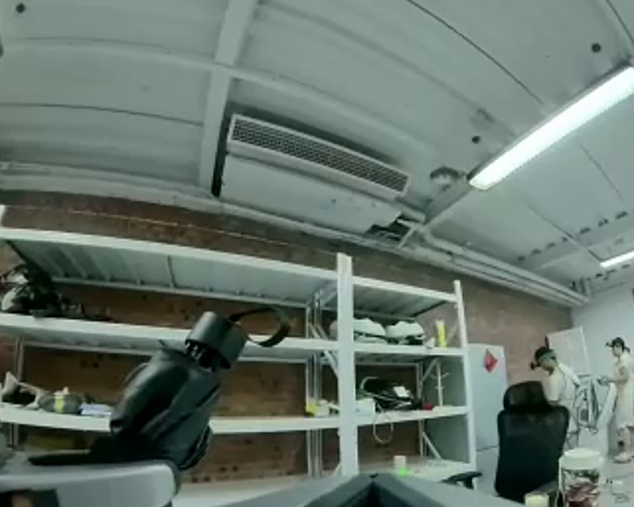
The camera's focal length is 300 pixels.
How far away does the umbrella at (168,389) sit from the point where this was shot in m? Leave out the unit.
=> 0.16
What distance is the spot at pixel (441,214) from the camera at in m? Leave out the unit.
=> 2.54
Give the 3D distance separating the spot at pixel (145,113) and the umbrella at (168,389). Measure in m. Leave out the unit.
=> 2.38
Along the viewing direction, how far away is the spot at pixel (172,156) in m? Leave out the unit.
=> 2.36
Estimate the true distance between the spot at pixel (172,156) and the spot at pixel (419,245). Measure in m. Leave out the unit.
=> 2.22
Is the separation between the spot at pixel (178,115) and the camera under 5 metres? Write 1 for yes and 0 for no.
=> 1
